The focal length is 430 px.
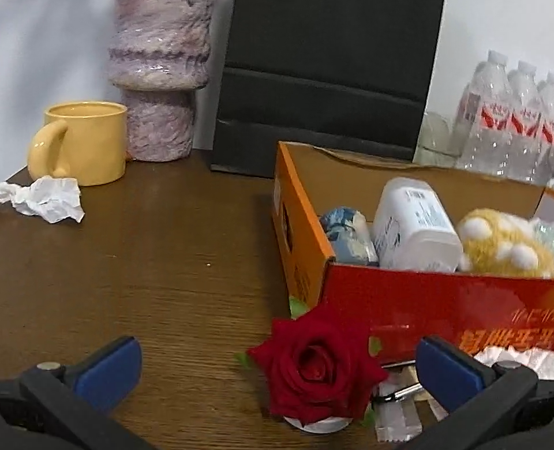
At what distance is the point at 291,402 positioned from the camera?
18.0 cm

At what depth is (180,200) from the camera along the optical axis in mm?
427

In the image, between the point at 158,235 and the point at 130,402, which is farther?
the point at 158,235

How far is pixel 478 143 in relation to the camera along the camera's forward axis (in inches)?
23.92

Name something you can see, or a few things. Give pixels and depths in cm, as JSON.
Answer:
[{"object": "black paper bag", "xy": [334, 55], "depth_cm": 48.9}, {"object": "yellow mug", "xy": [86, 142], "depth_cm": 40.8}, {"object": "white bottle", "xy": [415, 222], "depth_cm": 27.6}]

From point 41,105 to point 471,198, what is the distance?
2.047 feet

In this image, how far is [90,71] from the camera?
0.577m

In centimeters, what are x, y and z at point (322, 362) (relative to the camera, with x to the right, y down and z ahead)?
(1.9, 5.9, 17.9)

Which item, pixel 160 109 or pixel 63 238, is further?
pixel 160 109

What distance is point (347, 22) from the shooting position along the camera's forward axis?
0.473 m

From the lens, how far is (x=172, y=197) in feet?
1.420

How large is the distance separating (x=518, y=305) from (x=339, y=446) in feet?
0.428

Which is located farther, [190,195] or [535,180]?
[535,180]

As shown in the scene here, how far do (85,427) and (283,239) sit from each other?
264 millimetres

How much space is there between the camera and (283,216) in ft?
1.087

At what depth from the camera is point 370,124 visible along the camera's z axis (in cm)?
52.0

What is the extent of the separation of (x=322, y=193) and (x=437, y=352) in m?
0.313

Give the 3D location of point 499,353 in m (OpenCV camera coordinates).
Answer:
(0.133, 0.076, 0.224)
